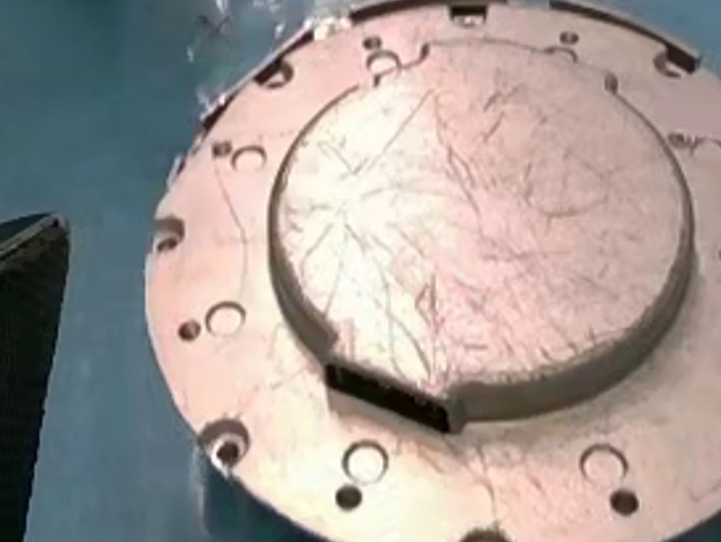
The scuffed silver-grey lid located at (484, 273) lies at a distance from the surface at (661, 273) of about 2 cm.
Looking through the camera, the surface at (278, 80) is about 17 cm away.
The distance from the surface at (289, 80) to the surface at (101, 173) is 6 cm.
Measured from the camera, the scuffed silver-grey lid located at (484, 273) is 14 cm away.
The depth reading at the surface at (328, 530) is 13 cm.
